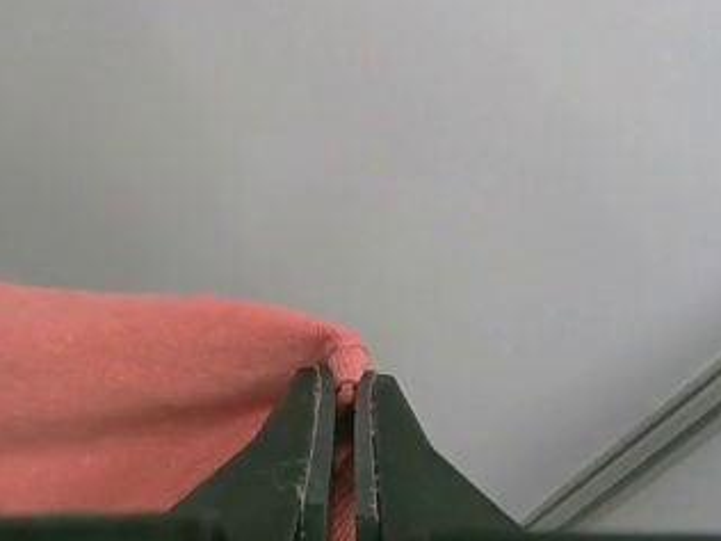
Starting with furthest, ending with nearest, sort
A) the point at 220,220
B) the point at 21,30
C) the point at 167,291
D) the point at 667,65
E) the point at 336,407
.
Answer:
the point at 167,291, the point at 220,220, the point at 21,30, the point at 667,65, the point at 336,407

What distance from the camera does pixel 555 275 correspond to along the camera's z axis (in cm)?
65.3

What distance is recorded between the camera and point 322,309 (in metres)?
0.716

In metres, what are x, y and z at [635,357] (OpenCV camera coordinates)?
(0.210, 0.066, 0.681)

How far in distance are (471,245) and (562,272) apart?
0.069 m

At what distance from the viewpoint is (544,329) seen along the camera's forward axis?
68.4 cm

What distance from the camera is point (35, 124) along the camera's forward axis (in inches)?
26.38

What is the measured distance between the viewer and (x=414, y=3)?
0.559 metres

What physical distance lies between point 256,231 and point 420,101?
0.171 m

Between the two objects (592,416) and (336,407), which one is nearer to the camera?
(336,407)

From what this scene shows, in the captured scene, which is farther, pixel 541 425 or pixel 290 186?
pixel 541 425

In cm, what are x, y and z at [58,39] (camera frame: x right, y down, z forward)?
(-21.1, -16.1, 62.5)

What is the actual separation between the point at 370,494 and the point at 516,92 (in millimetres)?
516

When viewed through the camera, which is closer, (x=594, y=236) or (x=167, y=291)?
(x=594, y=236)

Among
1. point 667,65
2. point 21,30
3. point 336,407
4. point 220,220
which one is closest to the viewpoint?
point 336,407

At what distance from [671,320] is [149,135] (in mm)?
406

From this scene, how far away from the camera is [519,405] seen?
73.3 cm

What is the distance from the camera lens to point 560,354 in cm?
69.4

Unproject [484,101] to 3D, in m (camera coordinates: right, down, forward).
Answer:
(0.082, -0.110, 0.587)

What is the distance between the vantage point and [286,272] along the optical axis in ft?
2.304

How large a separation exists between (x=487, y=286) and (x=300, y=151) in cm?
17.1

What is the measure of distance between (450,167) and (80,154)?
280 mm

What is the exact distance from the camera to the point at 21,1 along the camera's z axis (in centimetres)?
61.4
